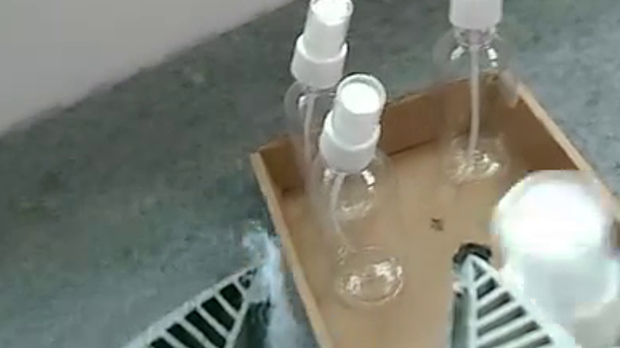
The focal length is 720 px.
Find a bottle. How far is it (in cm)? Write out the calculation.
Location: (476, 82)
Edges: (435, 57), (508, 51)
Apparent size = √((508 - 435)² + (57 - 51)²) = 73 px
Actual size ≈ 3.5 cm
Depth = focal length · actual size / apparent size = 720 · 3.5 / 73 = 34.5 cm
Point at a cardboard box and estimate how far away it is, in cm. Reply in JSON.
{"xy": [374, 347], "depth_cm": 35.4}
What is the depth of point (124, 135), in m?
0.474
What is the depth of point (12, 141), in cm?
48.8
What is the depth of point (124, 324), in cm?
38.7
